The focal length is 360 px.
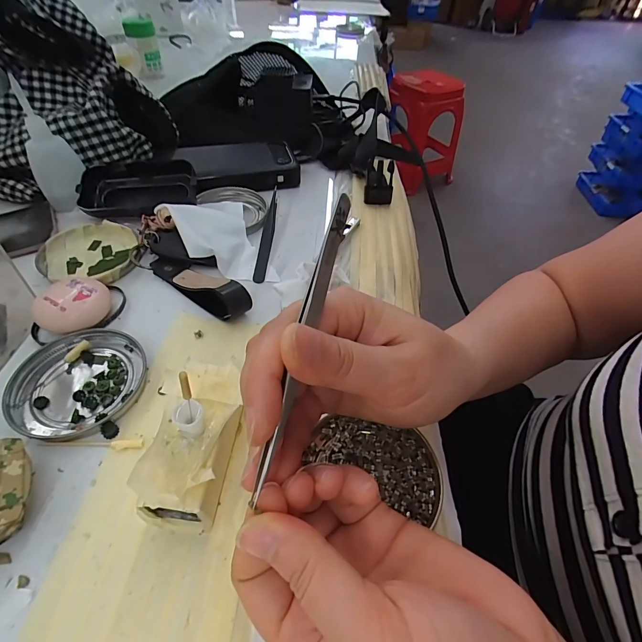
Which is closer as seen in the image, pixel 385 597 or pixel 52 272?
pixel 385 597

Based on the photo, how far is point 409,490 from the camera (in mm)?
197

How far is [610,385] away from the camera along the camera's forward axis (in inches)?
8.14

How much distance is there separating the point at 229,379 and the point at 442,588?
13.9 cm

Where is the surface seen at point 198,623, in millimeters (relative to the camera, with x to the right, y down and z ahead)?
(-55, 136, 162)

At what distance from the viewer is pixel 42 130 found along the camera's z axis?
1.045 ft

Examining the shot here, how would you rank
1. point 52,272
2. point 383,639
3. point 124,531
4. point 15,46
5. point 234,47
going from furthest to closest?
point 234,47 → point 15,46 → point 52,272 → point 124,531 → point 383,639

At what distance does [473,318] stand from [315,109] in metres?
0.386

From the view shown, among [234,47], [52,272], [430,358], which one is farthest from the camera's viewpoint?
[234,47]

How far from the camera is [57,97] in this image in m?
0.367

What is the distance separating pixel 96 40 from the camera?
416 mm

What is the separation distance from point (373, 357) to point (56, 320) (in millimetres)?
230

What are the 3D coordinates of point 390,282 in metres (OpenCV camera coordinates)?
(0.060, -0.033, 0.311)

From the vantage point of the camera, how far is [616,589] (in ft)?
0.584

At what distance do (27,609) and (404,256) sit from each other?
0.329 metres

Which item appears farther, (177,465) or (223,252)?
(223,252)

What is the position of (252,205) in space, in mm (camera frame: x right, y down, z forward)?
(-74, -125, 388)

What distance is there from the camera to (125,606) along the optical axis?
0.539 feet

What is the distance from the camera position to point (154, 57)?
62.4 centimetres

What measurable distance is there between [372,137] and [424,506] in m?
0.422

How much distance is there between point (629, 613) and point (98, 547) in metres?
0.256

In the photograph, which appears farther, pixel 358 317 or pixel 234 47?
pixel 234 47

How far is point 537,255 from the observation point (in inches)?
72.04
